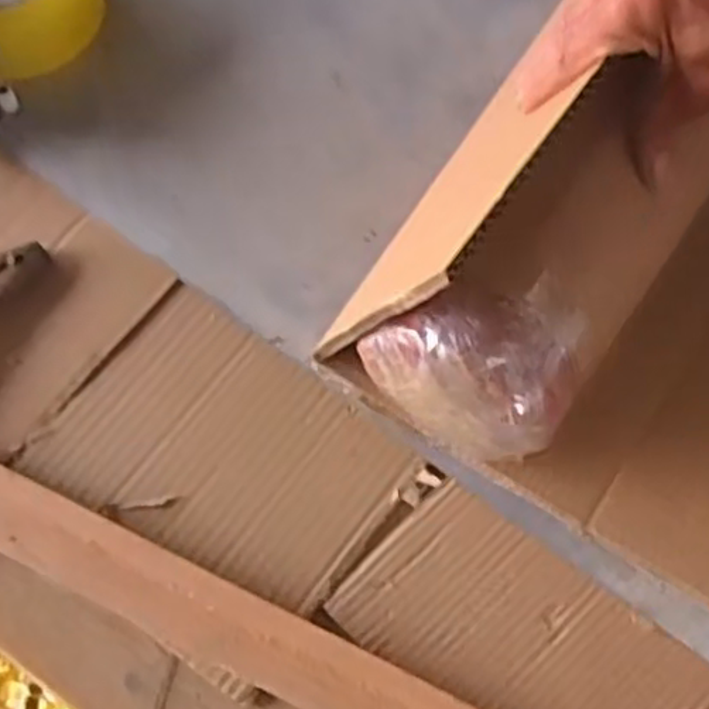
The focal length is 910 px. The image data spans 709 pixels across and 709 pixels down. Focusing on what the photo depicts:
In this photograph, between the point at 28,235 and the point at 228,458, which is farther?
the point at 28,235

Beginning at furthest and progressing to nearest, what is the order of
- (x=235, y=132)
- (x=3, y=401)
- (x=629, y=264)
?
(x=235, y=132)
(x=3, y=401)
(x=629, y=264)

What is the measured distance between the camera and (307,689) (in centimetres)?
48.6

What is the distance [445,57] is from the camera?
659 millimetres

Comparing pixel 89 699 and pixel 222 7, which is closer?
pixel 89 699

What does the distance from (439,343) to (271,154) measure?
0.812ft

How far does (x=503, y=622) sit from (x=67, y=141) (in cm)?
42.0

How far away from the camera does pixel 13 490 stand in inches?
20.93

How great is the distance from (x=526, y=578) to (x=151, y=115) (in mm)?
397

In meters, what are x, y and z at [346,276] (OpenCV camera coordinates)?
(-0.004, -0.048, 0.590)

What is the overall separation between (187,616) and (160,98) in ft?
1.168

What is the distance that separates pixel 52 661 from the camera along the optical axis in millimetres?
518

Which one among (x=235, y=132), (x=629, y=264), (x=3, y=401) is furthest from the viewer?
(x=235, y=132)

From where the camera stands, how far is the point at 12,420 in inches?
22.21

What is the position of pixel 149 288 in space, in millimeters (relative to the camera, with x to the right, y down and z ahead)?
(-130, -40, 595)

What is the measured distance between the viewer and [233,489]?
546mm

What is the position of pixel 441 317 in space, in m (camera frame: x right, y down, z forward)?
(0.043, -0.017, 0.452)

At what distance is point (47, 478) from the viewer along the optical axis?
0.548 metres

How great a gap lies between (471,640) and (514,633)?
0.085 ft

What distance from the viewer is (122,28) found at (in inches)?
26.43

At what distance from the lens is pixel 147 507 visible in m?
0.539

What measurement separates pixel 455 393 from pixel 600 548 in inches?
5.71

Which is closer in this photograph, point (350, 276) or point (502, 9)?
point (350, 276)
